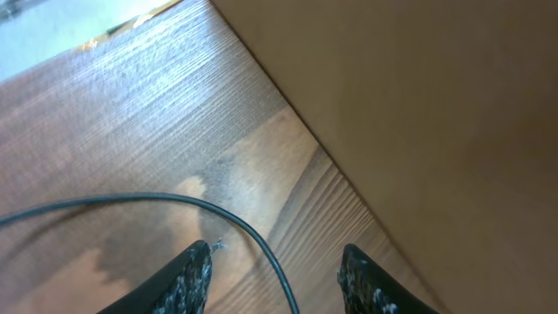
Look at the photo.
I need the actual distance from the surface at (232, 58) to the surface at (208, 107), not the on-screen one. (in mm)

58 millimeters

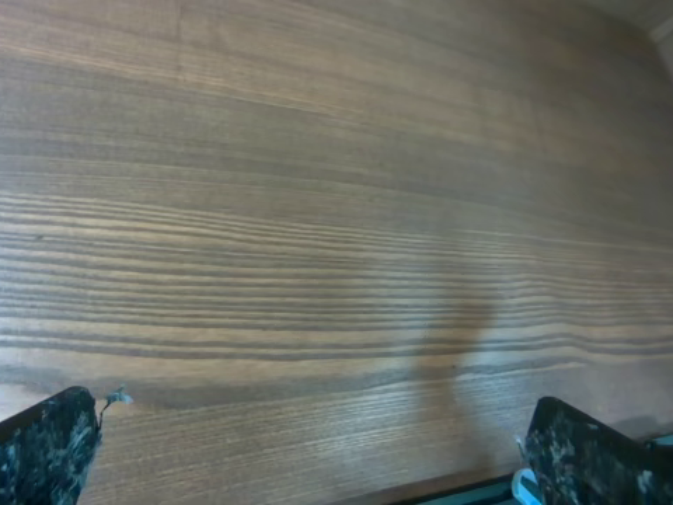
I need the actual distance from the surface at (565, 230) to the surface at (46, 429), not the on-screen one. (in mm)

592 millimeters

